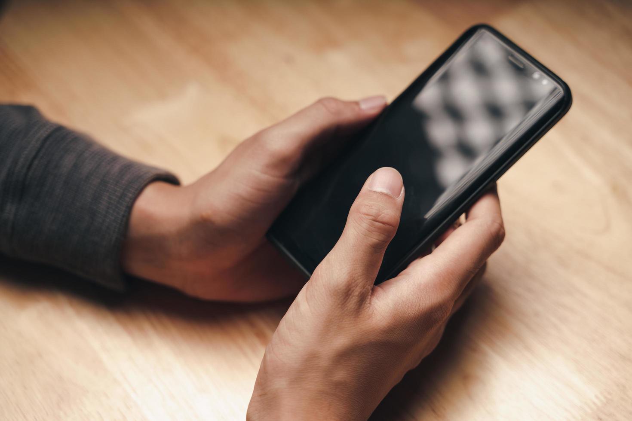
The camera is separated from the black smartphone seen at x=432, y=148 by 0.314 metres.
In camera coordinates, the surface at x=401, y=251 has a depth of 0.299 metres.
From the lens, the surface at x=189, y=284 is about 0.330 metres away.
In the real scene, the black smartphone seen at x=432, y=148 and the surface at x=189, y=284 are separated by 0.133 metres, point to point.
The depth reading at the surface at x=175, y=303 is 0.334 metres.
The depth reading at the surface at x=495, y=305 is 0.322 metres.
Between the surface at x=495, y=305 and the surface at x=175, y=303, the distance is 0.155 metres.
